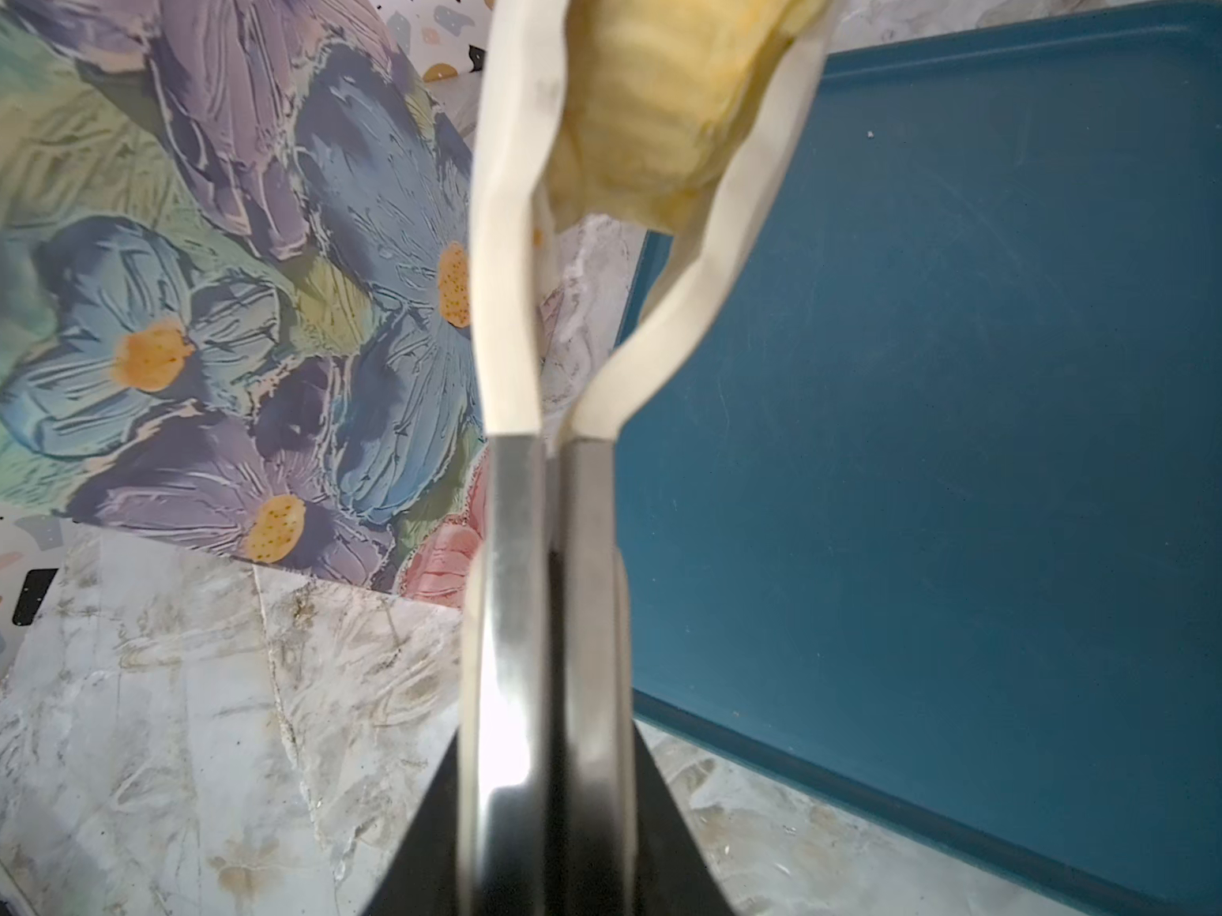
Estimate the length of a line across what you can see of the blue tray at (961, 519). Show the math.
True size ≈ 38.3 cm
Edge pixels: (934, 38), (982, 862)
Size in the image = √((982 − 934)² + (862 − 38)²) = 825 px
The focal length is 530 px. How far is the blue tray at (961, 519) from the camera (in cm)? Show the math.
Distance = focal length × true size / size in the image = 530 × 38.3 / 825 = 24.6 cm
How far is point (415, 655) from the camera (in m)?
0.323
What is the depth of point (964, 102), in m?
0.292
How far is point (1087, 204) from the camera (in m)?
0.250
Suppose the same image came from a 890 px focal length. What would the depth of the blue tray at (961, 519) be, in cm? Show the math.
Distance = focal length × true size / size in the image = 890 × 38.3 / 825 = 41.3 cm
